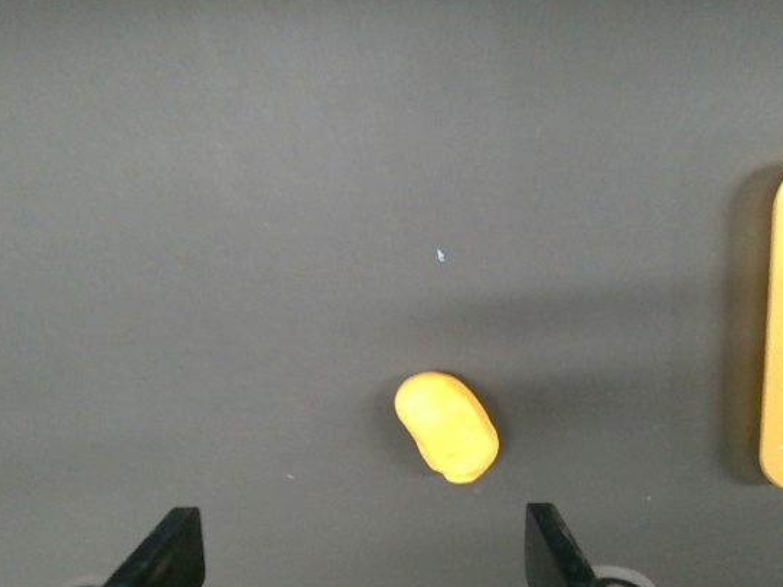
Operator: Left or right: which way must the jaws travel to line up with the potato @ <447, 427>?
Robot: Right
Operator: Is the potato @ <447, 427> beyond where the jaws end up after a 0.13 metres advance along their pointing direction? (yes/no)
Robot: Yes
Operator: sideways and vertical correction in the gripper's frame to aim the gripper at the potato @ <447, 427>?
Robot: Right 0.044 metres, then down 0.030 metres
